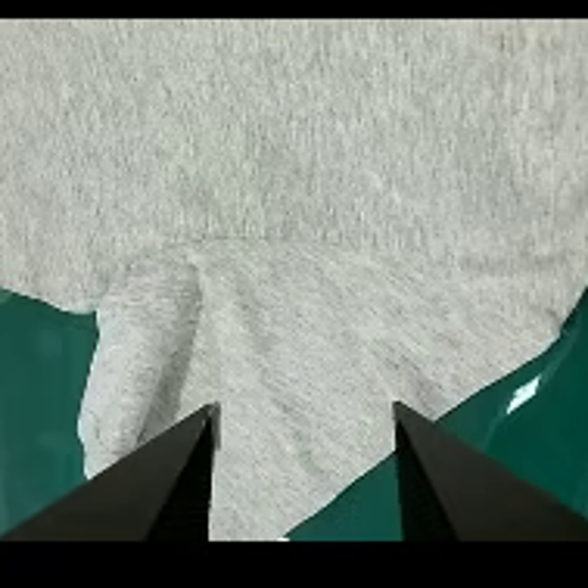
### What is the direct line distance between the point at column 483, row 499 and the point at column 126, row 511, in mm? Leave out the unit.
59

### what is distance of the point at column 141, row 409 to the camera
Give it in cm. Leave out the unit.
34.1

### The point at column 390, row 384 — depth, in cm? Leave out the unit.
30.1

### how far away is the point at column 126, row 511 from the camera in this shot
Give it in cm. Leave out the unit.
11.0

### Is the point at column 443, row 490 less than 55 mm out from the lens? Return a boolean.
false

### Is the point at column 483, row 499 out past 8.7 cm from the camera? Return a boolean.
true

